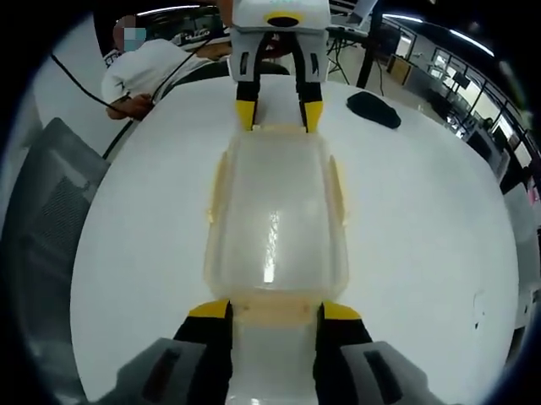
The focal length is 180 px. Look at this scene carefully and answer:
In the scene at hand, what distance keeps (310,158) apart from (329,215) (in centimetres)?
6.5

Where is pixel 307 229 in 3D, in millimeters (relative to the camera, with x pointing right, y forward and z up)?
(29, 140, -12)

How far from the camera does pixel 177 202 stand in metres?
0.162

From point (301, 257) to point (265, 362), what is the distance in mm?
89

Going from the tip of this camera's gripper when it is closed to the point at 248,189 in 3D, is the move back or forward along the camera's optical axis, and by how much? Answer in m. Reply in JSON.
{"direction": "forward", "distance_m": 0.031}

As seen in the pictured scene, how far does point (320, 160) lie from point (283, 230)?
0.293 feet

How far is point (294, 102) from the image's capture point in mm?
243

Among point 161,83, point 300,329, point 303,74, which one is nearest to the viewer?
point 300,329

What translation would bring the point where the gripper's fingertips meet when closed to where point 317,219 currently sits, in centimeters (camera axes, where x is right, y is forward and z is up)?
(2.7, 1.7, 5.2)

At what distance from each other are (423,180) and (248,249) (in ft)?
0.802

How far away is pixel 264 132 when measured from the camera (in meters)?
0.186

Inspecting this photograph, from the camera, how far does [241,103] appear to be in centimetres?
16.1

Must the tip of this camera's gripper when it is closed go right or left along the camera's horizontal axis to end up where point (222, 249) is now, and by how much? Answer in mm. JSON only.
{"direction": "left", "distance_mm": 50}

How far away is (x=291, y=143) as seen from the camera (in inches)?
7.17

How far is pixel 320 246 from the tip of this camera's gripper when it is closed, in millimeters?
42

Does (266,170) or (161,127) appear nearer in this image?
(266,170)

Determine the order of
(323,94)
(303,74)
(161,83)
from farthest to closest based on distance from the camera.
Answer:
(161,83) → (323,94) → (303,74)

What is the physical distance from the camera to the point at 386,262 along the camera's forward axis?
134 mm

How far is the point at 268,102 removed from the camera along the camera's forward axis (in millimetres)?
242

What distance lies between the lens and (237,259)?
130 mm

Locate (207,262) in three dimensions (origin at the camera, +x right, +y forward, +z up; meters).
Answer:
(-0.052, 0.135, -0.039)

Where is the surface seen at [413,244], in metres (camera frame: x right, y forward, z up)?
(0.148, 0.140, -0.030)

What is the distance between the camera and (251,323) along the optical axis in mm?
108

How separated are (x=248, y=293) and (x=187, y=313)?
0.057 metres

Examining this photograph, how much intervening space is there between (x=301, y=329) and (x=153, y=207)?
179 mm

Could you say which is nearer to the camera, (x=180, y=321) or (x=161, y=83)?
(x=180, y=321)

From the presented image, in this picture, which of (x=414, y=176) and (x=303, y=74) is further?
(x=414, y=176)
